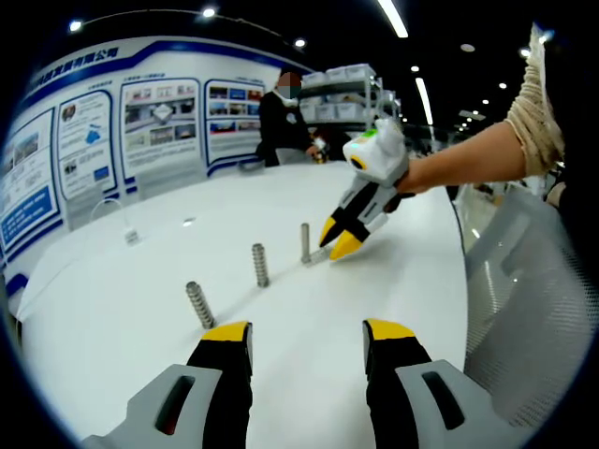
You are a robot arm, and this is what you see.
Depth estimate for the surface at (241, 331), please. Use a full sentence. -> The distance between the camera and the surface at (241, 331) comes out to 90 mm.
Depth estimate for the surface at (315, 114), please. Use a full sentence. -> The distance between the camera and the surface at (315, 114) comes out to 2520 mm.
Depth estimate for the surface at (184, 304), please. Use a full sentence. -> The distance between the camera and the surface at (184, 304) comes out to 202 mm.
